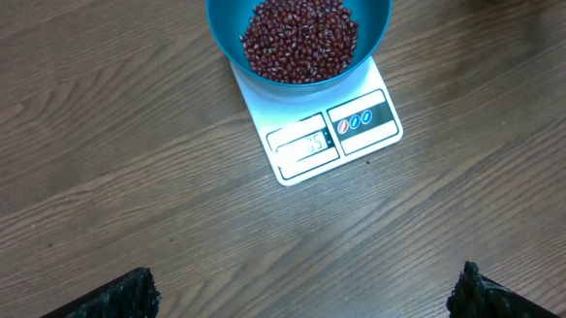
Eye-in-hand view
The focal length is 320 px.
TCP advance needed to reach the bowl at pixel x=218, y=28 (inches) ... 9.9
TCP advance needed to reach the scale at pixel x=333, y=131 (inches) ... 10.6
wrist-cam TCP alignment to the bowl at pixel x=218, y=28 (inches) ... 3.4 to the left / 2.6 up
the scale at pixel x=333, y=131 L/R of the fingertips ... right
